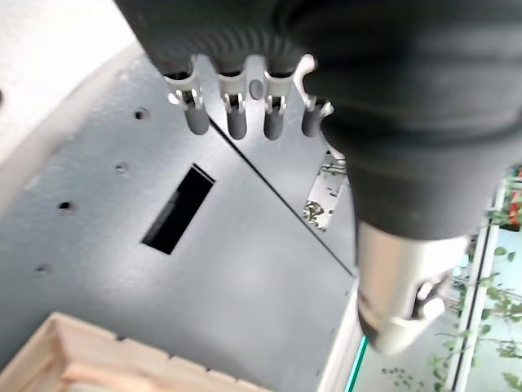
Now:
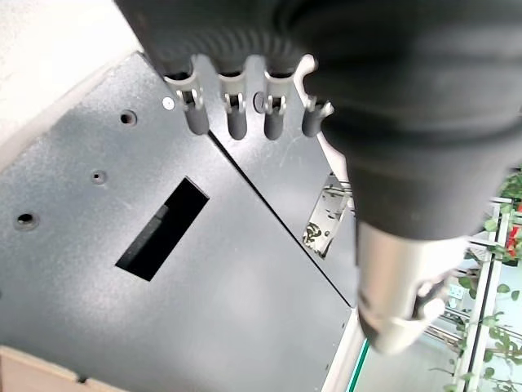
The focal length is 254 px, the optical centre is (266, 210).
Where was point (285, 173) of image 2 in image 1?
[284, 155]
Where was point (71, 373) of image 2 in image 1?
[111, 333]
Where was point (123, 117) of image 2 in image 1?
[137, 114]
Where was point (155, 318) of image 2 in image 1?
[176, 287]
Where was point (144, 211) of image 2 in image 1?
[161, 196]
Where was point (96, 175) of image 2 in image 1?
[119, 167]
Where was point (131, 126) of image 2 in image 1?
[145, 121]
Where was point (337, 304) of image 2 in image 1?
[339, 274]
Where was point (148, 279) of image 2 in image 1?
[169, 253]
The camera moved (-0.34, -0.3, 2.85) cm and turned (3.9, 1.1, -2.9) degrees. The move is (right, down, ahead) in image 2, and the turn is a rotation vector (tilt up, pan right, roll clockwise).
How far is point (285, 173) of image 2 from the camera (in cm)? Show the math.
In image 1: (284, 155)
Lens distortion: small
Without the rotation = (284, 155) rotated by (-3.9, -1.1, 2.9) degrees = (281, 174)
Parallax in x = 281 - 285 = -4 px, too small to triangulate
Depth ≈ 33.4 cm
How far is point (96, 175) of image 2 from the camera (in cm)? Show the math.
In image 1: (119, 167)
Lens distortion: small
Without the rotation = (119, 167) rotated by (-3.9, -1.1, 2.9) degrees = (116, 177)
Parallax in x = 116 - 96 = 20 px
Pixels from centre = 116 - 266 = -150 px
Depth = (focal length · move right - pixels from centre · move ahead) / parallax = (254 · (-0.34) - (-150) · 2.85) / 20 = (-86.36 - (-427.5)) / 20 = 341.14 / 20 = 17.1 cm
